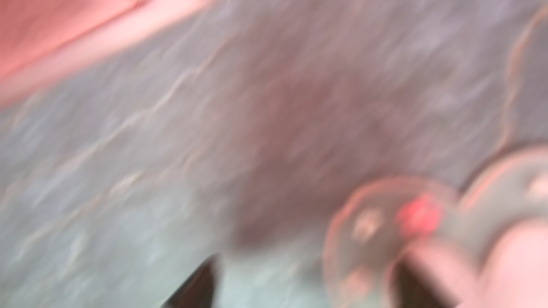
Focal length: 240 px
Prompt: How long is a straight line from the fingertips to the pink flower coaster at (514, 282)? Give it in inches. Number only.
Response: 3.4

